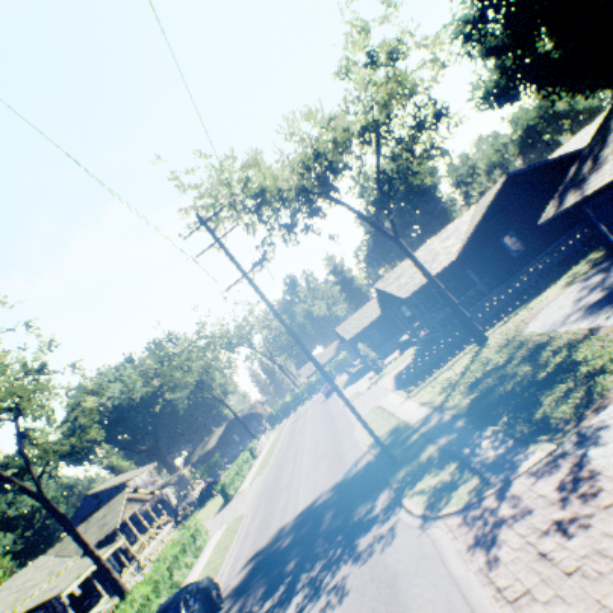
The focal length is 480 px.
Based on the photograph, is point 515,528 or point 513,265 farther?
point 513,265

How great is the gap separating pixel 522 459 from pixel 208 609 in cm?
1166

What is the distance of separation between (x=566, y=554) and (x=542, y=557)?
1.47 ft

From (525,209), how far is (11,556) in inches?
2977

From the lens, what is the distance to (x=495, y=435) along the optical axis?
13.6 metres

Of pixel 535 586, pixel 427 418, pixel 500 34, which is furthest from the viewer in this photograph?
pixel 500 34

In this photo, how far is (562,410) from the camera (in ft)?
40.1

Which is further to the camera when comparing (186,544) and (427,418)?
(186,544)

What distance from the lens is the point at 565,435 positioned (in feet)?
36.3

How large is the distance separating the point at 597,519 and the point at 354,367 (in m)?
70.4

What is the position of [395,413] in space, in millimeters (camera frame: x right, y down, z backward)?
(4741, 5786, -25381)

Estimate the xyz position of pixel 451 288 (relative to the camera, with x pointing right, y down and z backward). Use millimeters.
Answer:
(12306, -1362, -41389)

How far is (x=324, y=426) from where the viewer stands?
137ft

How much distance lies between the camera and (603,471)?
8834mm

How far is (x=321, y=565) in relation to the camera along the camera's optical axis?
46.2 ft

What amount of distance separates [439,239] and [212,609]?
29.7 meters

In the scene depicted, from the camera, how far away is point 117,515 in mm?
42649

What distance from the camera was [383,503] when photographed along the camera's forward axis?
15191 mm

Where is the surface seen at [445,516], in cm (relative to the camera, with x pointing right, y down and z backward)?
(337, 512, -1140)

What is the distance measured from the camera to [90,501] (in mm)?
64272

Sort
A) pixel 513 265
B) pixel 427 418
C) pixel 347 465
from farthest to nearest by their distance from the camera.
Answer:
pixel 513 265 → pixel 347 465 → pixel 427 418

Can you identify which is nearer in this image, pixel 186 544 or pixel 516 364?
pixel 516 364

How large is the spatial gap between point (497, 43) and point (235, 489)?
44.0 meters
